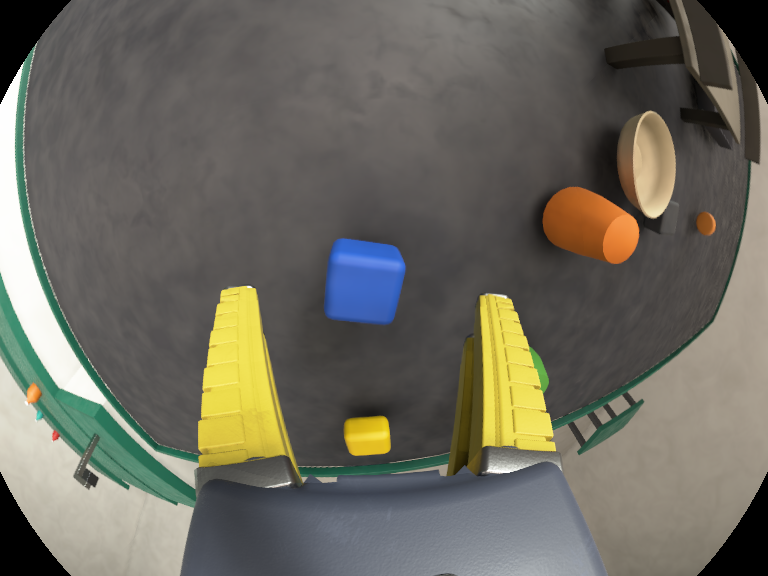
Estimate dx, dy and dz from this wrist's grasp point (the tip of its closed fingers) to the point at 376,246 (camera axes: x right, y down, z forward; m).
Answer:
(0.003, -0.050, 0.047)

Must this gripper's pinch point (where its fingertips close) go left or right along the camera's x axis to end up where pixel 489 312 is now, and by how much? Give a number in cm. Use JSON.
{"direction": "right", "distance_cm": 6.2}

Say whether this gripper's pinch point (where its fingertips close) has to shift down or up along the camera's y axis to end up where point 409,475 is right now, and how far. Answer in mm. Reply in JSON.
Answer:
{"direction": "down", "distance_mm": 25}

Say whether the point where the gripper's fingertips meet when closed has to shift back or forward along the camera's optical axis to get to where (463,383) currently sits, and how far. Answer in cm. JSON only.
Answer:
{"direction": "back", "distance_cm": 2.8}

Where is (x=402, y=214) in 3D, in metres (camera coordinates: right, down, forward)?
(0.016, -0.065, 0.220)

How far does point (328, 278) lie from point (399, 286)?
5.0 cm

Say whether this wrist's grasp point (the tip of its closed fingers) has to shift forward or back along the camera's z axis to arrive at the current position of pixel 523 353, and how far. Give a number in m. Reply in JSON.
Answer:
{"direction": "back", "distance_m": 0.055}

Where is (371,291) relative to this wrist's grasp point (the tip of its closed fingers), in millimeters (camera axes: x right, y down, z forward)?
(0, -17, 33)

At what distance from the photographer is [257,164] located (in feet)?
0.605

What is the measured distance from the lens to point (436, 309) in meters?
0.270

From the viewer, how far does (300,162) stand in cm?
18.9

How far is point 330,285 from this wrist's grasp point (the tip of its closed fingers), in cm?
4.5

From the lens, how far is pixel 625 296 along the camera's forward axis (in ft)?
0.997

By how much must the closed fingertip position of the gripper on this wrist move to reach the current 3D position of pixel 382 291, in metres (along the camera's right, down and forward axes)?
(0.008, -0.016, 0.034)

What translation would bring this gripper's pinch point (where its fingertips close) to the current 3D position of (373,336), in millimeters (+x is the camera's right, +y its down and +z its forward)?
(-3, 34, 133)

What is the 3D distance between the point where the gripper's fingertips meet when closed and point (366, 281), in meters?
0.037

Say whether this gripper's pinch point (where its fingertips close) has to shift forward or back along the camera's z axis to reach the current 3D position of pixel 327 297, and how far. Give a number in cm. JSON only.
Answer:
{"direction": "forward", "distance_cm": 3.5}

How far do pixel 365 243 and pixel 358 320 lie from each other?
0.059 meters

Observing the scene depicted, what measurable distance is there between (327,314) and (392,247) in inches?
2.81

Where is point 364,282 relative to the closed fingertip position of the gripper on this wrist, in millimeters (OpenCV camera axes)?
(-4, -23, 29)
